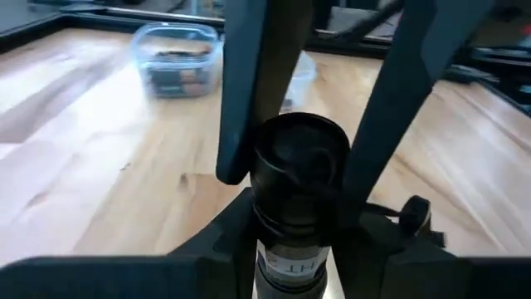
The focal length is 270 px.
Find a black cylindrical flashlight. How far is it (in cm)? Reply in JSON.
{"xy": [301, 149], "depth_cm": 7.2}
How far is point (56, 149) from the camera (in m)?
0.219
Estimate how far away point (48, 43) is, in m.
0.397
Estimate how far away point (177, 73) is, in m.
0.294
